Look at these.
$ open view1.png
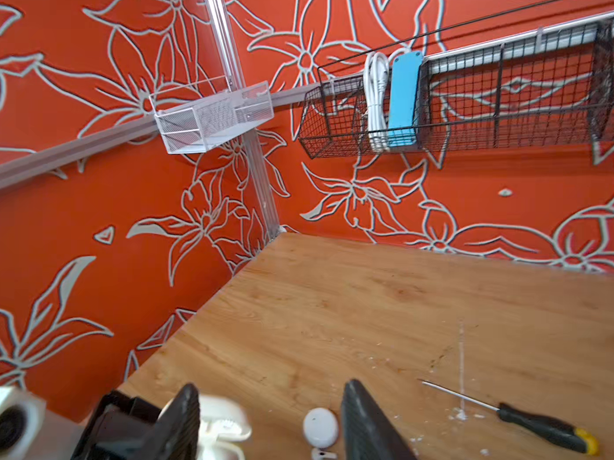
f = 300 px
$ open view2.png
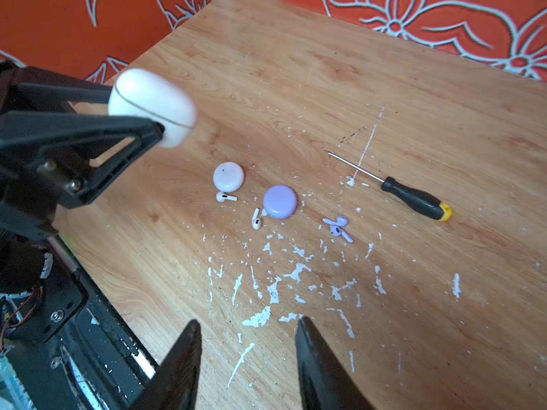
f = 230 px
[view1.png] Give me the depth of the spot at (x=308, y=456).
41.5 cm.
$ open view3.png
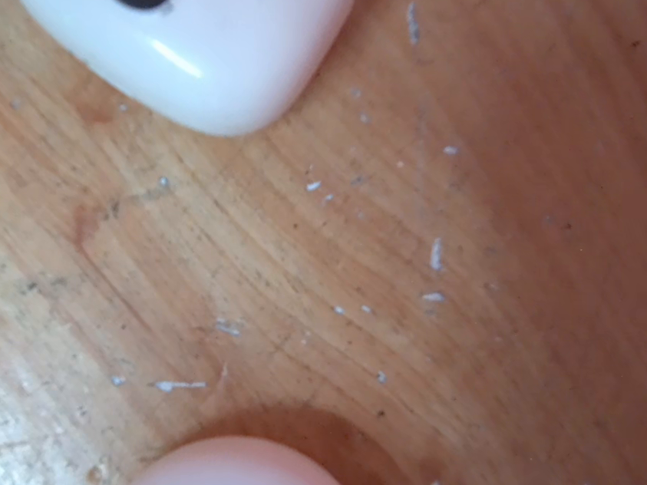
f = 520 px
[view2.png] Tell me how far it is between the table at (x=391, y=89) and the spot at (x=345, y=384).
50.7 cm.
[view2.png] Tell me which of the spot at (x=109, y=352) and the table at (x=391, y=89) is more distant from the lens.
The table at (x=391, y=89).
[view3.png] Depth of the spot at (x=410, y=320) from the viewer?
10.0 cm.
